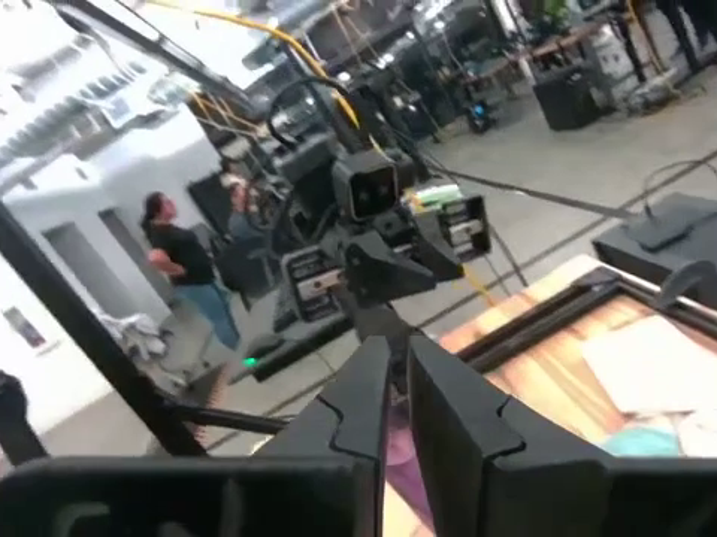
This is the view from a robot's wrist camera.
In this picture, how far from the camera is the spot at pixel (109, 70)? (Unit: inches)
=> 182.8 in
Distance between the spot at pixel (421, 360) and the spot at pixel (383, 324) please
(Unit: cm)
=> 64.7 cm
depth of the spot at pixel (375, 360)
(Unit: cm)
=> 9.1 cm
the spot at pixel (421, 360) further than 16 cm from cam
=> no
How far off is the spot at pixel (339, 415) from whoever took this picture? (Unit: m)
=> 0.069 m
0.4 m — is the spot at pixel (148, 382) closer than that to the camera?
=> no
